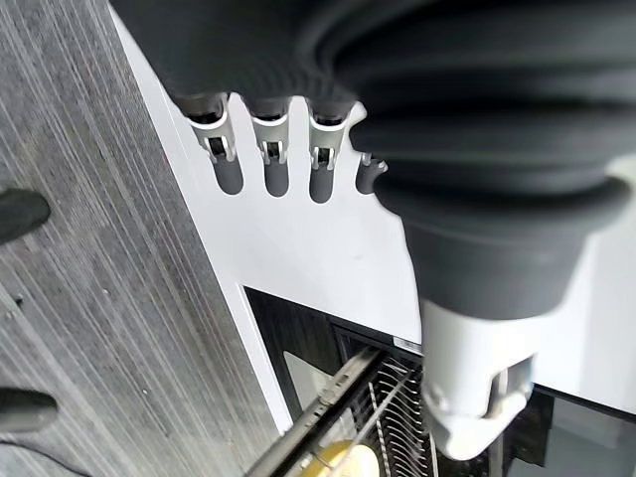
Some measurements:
Tell me the distance from the viewpoint to the spot at (329,222).
15.8in
How far off is the spot at (538,176) from whoever took this picture?
1.9in
camera to the spot at (116,438) distance pls
24.7in
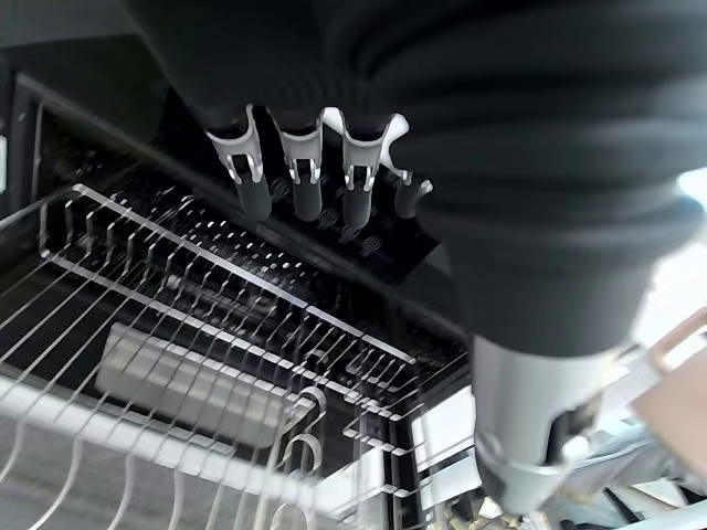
Tell me the distance from the viewpoint to the spot at (455,180).
2.4in
How far off is the spot at (250,112) from whoever took this picture?
4.7in
camera to the spot at (327,64) distance pls
2.6in
